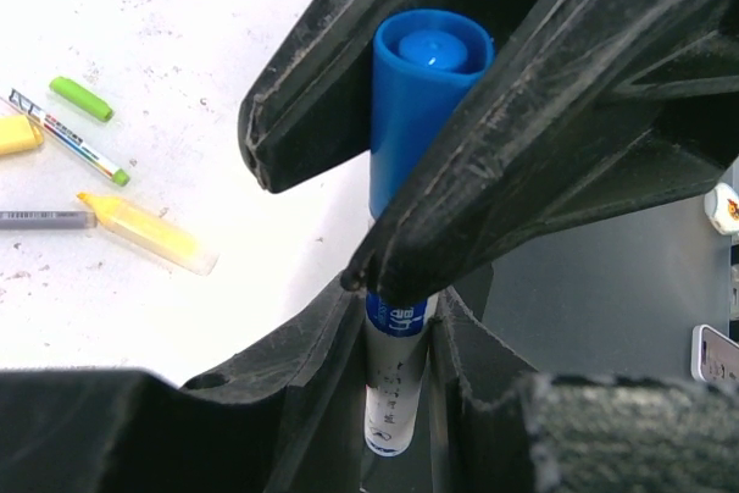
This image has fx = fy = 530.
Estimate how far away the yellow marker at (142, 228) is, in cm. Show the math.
True span ≈ 10.4 cm
Endpoints: (79, 194), (213, 266)
Span in pixels = √((213 - 79)² + (266 - 194)²) = 152 px
Distance from the camera = focal length × true span / span in pixels = 530 × 10.4 / 152 = 36.3 cm
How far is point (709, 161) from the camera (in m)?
0.105
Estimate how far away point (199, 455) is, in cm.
3.3
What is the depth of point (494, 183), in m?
0.065
